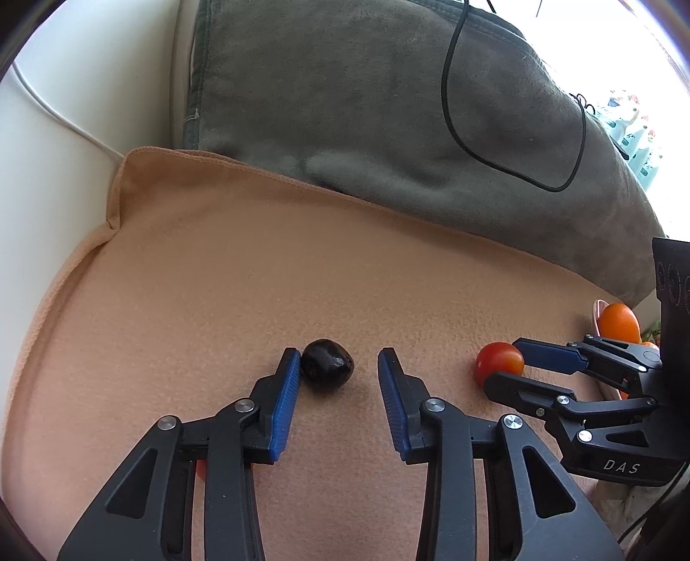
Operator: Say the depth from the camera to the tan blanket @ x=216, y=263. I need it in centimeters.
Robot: 15.0 cm
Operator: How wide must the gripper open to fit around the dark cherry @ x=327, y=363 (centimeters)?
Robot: 2.5 cm
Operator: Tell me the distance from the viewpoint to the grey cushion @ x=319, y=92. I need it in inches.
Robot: 6.2 in
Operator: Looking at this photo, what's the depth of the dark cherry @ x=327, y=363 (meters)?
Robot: 0.114 m
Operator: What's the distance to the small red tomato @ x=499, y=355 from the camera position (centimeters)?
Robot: 13.4 cm
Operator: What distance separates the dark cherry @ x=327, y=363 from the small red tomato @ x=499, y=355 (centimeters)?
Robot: 10.3 cm
